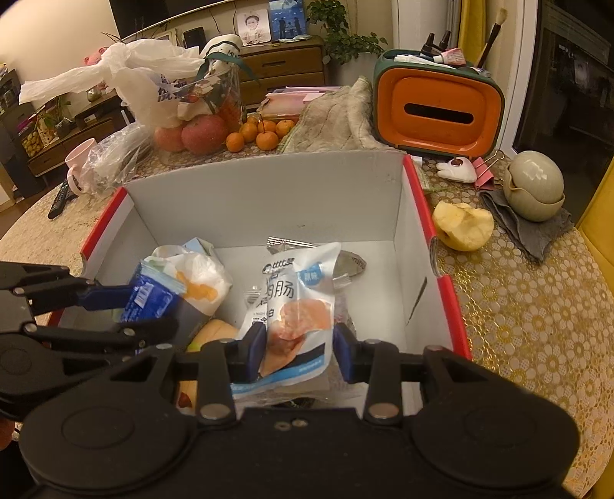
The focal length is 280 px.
distance the spot at <152, 188> to the spot at <386, 141> (mm): 317
shallower of the spot at <508, 64> and the spot at <443, 361>: spot at <443, 361>
the spot at <152, 188> camera range (mm): 251
point-to-point distance the spot at <487, 455>–the spot at <443, 361> (mm): 44
the spot at <487, 455> distance from viewpoint (mm): 36
distance between the spot at <508, 64> and the spot at <264, 251> (mm): 1433
the spot at <264, 251> range from camera (mm): 306
